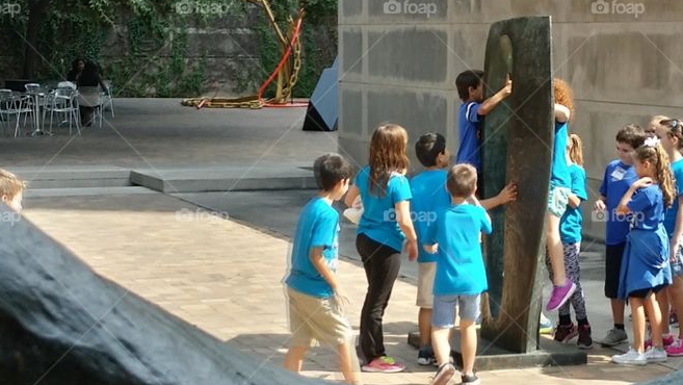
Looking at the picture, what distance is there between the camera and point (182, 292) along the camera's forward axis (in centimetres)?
1028

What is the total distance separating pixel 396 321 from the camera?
950cm

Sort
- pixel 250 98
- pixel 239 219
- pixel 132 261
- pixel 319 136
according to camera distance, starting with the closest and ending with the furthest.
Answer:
1. pixel 132 261
2. pixel 239 219
3. pixel 319 136
4. pixel 250 98

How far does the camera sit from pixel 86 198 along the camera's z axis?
55.7 feet

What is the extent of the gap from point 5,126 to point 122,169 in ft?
30.6

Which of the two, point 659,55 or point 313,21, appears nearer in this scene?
point 659,55

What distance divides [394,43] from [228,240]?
184 inches

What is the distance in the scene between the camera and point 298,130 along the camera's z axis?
91.0 feet

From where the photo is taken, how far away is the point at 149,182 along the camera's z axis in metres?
18.1

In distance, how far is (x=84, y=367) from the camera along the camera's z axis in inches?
41.9

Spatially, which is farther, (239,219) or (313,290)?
(239,219)

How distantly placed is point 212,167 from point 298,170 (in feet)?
4.76

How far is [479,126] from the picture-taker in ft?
28.0

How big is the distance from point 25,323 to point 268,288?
9.59m

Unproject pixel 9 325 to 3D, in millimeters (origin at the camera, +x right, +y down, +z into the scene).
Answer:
(-263, 105, 1039)

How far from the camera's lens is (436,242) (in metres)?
7.80

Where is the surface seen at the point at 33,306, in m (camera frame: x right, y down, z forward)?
(-0.25, 0.09, 1.05)

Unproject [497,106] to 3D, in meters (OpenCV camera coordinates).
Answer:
(1.00, -0.55, 8.25)

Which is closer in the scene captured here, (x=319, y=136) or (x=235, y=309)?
(x=235, y=309)

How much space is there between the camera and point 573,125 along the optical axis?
521 inches

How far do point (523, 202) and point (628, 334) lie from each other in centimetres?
142

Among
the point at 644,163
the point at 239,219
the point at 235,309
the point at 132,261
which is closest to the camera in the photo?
the point at 644,163

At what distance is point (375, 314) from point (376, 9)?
32.7 feet
